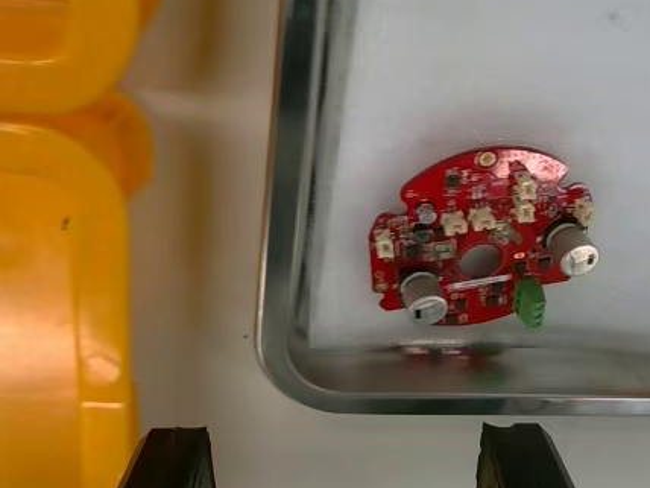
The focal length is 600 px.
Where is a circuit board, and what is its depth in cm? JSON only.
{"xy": [479, 227], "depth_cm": 23.3}
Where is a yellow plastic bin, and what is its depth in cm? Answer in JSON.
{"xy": [52, 294], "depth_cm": 24.6}
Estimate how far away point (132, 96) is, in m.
0.219
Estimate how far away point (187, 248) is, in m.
0.245
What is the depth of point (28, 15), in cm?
18.0
